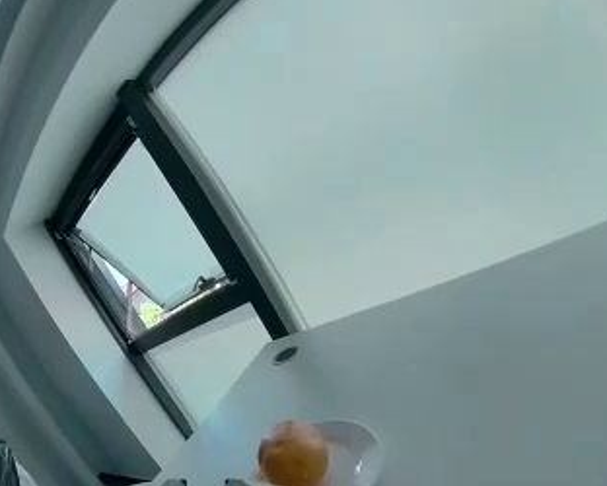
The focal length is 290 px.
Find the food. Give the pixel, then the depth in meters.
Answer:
(292, 459), 0.228 meters

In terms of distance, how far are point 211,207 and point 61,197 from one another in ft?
3.038

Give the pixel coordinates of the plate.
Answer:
(357, 455)

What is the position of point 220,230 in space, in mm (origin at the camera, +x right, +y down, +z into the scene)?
(-277, -50, 1003)

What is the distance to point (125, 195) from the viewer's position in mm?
1215

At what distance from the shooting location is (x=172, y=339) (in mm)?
1229

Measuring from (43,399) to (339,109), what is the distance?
2230 millimetres

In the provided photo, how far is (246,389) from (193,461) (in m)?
0.198

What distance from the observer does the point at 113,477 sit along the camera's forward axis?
1.325 metres

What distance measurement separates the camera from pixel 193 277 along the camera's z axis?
4.547 feet

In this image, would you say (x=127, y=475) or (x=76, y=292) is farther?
(x=127, y=475)

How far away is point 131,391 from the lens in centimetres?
119.5

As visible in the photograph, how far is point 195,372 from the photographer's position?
1313 mm

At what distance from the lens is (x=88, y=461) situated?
1.242 metres

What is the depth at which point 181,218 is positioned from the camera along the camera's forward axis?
4.032 ft

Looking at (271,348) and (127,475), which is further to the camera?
(127,475)

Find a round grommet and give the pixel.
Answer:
[290, 352]

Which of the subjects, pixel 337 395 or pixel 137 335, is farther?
pixel 137 335

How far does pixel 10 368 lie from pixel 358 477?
78.86 inches

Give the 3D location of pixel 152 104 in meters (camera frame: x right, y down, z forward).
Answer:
(-0.505, -0.541, 0.991)
